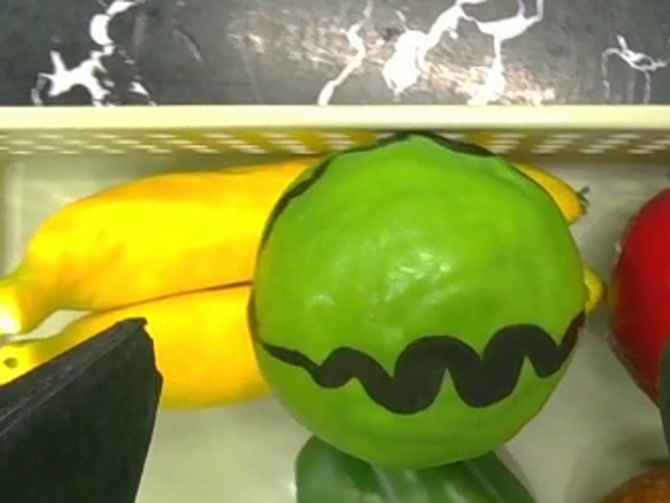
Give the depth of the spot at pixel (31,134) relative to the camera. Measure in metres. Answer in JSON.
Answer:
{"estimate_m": 0.234}
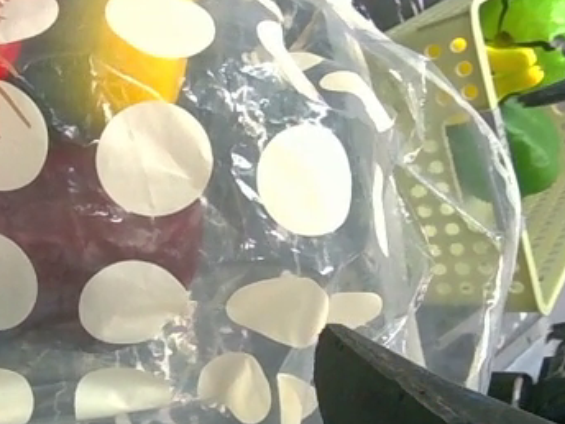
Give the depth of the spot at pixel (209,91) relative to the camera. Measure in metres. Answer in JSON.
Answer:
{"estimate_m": 0.191}
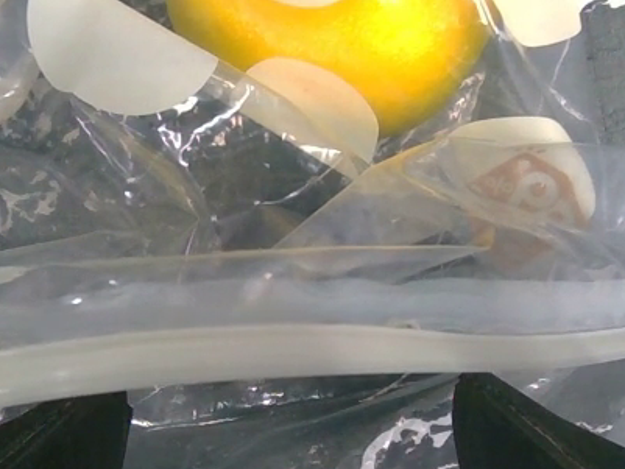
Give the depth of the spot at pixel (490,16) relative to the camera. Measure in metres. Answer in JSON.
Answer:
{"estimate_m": 0.145}
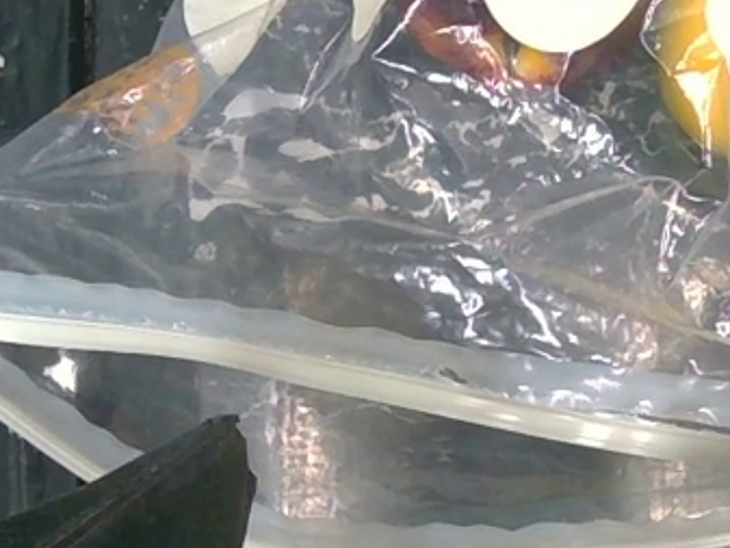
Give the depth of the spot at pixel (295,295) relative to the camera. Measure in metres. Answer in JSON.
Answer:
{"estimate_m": 0.149}
